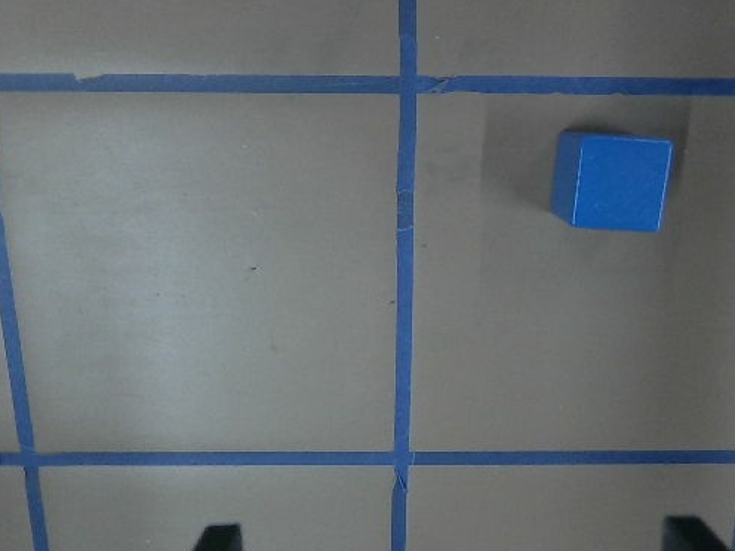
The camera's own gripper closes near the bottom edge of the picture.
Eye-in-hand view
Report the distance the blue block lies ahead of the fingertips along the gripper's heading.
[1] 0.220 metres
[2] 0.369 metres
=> [1] 0.220 metres
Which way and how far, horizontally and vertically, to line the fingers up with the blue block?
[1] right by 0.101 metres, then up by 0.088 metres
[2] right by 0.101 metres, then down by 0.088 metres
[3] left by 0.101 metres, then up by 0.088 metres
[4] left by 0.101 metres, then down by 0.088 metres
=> [1] right by 0.101 metres, then up by 0.088 metres
